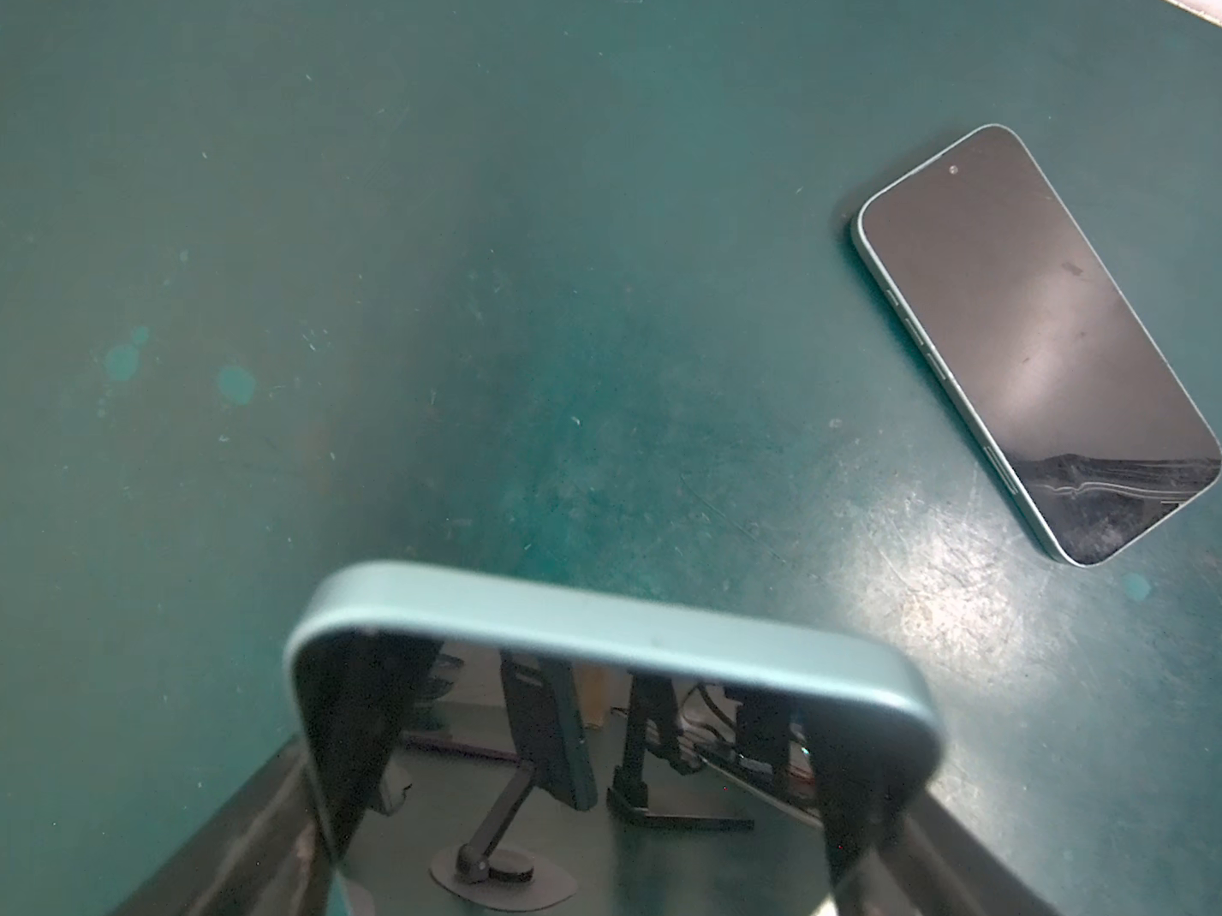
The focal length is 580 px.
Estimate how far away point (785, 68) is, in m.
0.233
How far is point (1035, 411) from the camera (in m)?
0.212
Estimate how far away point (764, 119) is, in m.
0.231
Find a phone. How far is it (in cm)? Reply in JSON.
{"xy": [986, 266], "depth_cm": 21.7}
